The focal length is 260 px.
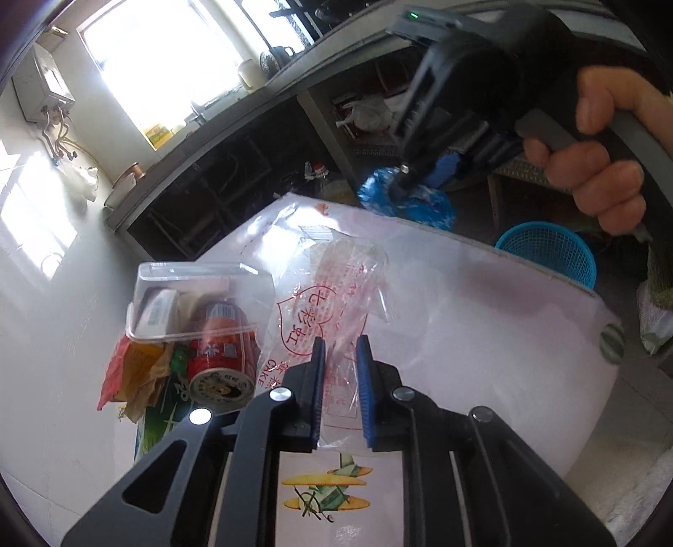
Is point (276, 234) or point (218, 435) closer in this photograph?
point (218, 435)

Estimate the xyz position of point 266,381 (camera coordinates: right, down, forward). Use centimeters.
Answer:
(-3.9, 5.4, 13.1)

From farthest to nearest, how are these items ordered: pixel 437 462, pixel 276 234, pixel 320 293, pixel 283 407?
1. pixel 276 234
2. pixel 320 293
3. pixel 283 407
4. pixel 437 462

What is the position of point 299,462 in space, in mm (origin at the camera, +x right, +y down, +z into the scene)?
(-28, 133, 157)

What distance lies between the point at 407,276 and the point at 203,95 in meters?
1.731

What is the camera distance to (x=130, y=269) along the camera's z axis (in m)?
0.793

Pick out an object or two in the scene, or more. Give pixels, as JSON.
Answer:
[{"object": "clear bag", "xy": [337, 295]}]

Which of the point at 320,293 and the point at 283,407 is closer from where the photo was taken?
the point at 283,407

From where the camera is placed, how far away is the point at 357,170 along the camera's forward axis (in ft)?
3.376

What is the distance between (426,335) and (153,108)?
6.023 ft

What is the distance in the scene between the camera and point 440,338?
0.579ft

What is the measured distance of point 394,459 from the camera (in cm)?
13.3

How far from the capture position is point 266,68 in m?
1.116

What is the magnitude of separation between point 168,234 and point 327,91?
1.182 m

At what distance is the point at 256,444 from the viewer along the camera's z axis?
0.178ft

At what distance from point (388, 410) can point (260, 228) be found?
460 mm

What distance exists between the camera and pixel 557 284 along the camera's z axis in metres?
0.146

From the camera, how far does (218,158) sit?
40.82 inches
